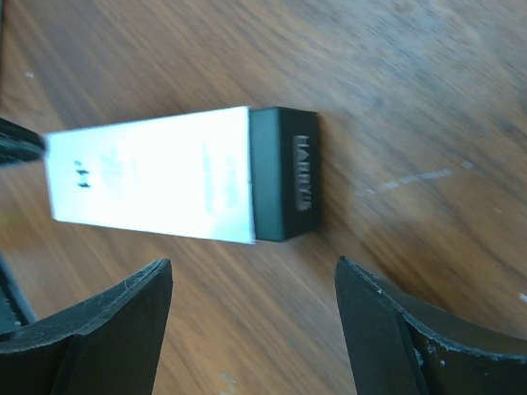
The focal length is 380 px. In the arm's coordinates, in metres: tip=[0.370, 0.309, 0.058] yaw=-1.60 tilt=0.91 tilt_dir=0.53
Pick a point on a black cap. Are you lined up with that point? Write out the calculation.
Black cap: pixel (284, 173)
Spot straight below the gripper: (301, 248)
Error right in the image ≈ 0.010 m, ignoring height (the point only appears left of the landing spot because of the viewpoint)
Error up in the image ≈ 0.036 m
Image right, in the arm's axes = (cos(yaw), sin(yaw)) = (cos(-1.60), sin(-1.60)) = (-0.029, -1.000)
Image up, in the arm's axes = (-sin(yaw), cos(yaw)) = (1.000, -0.029)
Move = error right · image right + error up · image up = 0.010 · (-0.029, -1.000) + 0.036 · (1.000, -0.029) = (0.036, -0.011) m
Target = tip + move = (0.370, 0.309) + (0.036, -0.011) = (0.406, 0.298) m
Length of the move = √(0.036² + (-0.011)²) = 0.038 m
Lined up (within 0.02 m)? 0.038 ≥ 0.02, so no
